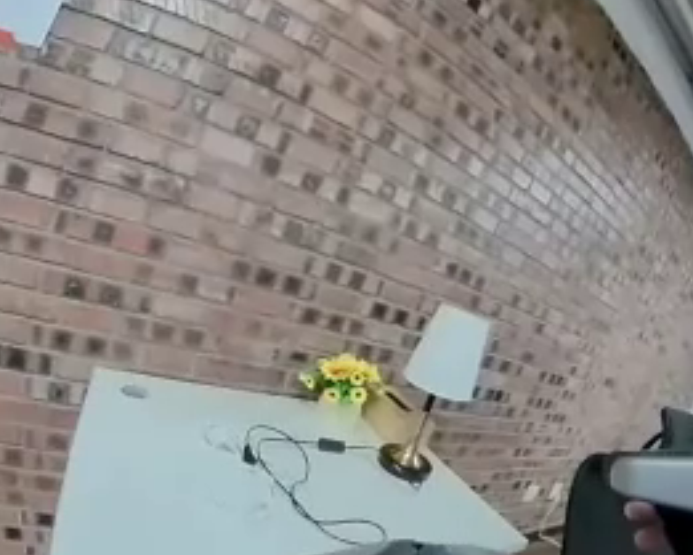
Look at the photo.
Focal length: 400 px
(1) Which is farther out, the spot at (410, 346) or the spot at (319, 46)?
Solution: the spot at (410, 346)
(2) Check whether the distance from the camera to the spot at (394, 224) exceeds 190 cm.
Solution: no
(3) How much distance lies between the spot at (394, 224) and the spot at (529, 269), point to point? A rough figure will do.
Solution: ~59 cm
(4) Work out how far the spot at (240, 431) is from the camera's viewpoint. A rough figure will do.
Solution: ~77 cm
